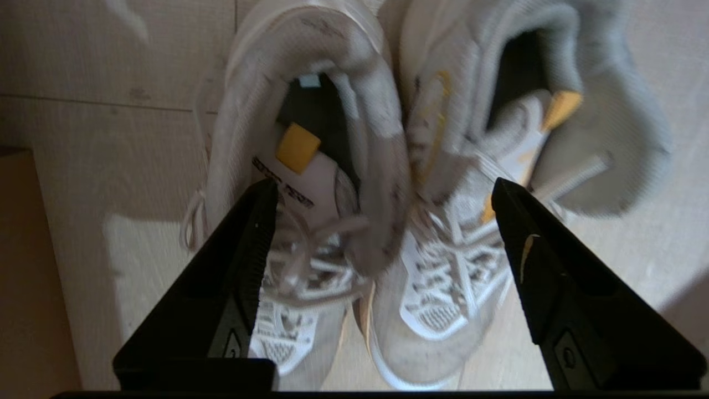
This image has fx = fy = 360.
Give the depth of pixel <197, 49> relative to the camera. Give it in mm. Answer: ~231 millimetres
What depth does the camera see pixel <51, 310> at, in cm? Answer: ~26.5 centimetres
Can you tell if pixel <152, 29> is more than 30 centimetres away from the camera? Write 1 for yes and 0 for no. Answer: 0
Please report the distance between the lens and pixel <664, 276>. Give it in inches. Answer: ~13.3 inches
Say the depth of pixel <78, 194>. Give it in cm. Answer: ~25.1 centimetres
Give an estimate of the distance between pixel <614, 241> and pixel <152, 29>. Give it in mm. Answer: ~402 millimetres
